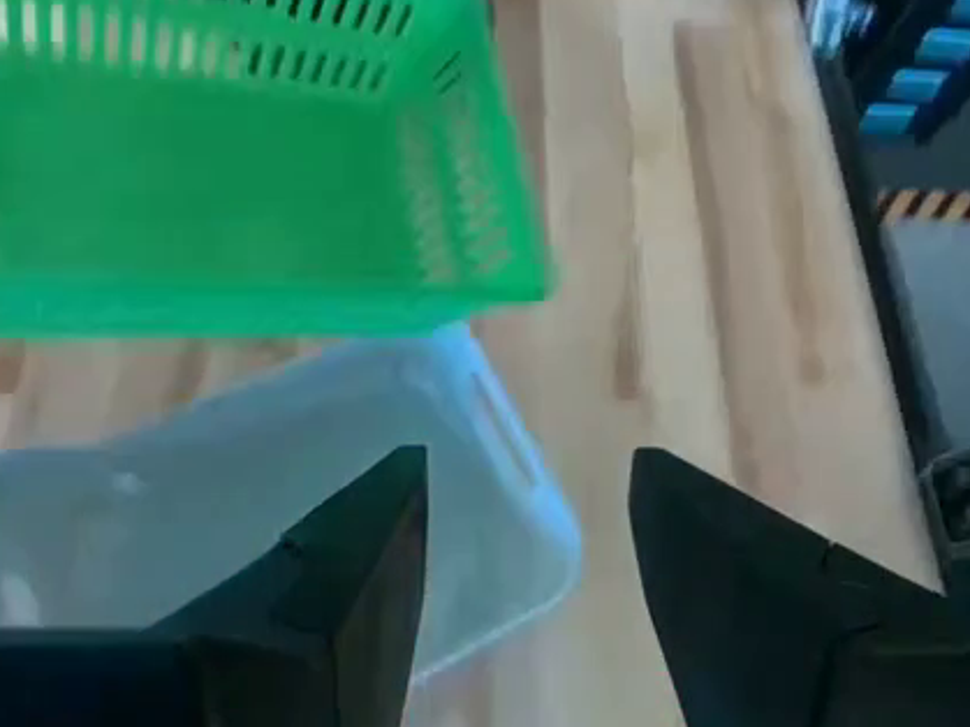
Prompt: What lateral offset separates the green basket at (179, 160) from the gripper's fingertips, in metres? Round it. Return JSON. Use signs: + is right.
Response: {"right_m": -0.14}

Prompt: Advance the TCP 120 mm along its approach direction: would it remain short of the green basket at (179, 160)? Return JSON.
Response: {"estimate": true}

